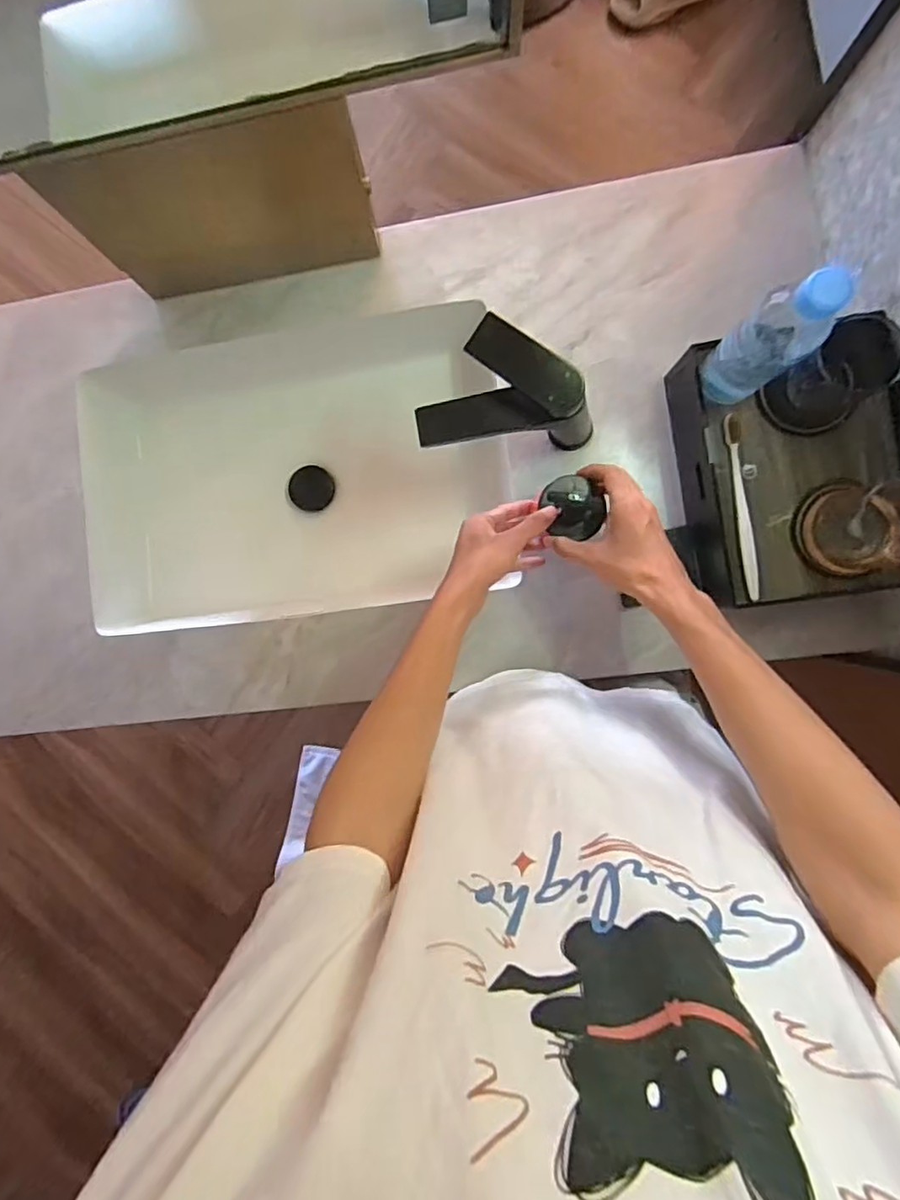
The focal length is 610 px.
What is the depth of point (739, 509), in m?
0.592
